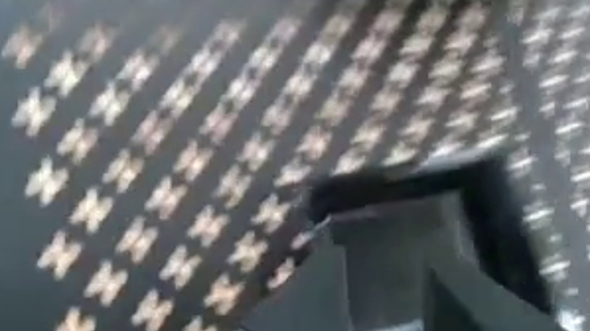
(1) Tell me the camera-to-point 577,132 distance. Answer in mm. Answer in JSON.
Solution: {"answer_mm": 198}
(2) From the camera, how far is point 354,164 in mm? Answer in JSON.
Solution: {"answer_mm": 167}
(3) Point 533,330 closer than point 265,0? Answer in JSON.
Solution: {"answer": true}
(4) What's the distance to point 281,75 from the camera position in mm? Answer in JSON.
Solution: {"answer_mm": 167}
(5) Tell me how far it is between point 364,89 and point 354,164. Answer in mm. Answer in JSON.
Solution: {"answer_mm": 22}
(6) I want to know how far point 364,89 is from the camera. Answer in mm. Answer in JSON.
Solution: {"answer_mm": 175}
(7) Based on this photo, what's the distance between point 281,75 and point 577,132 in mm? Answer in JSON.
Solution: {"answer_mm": 99}
